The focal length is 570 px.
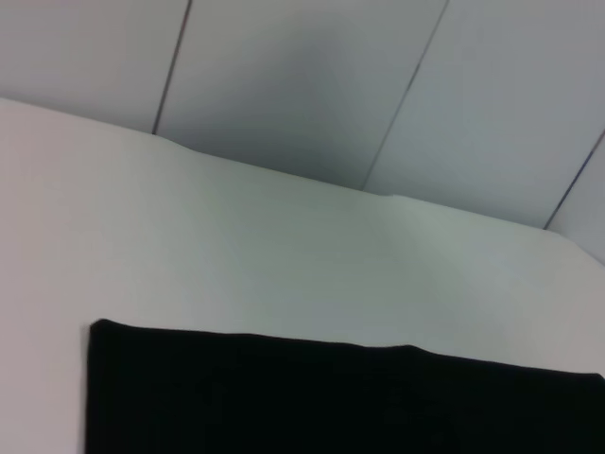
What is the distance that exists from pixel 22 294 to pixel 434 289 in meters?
0.452

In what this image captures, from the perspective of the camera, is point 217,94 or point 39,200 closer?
point 39,200

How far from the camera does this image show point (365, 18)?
0.863 meters

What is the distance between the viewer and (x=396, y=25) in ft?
2.902

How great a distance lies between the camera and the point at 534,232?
1.076 m

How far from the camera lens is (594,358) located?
676 mm

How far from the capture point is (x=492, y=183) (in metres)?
1.079

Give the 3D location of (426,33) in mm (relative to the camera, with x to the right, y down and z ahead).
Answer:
(204, -308, 907)

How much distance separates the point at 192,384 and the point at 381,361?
18.2 centimetres

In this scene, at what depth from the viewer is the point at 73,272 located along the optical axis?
0.466m

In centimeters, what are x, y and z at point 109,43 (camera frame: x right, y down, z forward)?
(-24.2, -24.1, 75.2)

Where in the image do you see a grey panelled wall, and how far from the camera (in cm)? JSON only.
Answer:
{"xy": [302, 86], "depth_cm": 88.3}

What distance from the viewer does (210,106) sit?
2.772 ft

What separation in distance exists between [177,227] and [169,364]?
8.41 inches

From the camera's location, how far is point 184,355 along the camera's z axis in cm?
42.2

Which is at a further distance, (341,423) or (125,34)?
(125,34)

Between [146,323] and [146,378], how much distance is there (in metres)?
0.063

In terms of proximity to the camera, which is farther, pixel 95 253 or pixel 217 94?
pixel 217 94
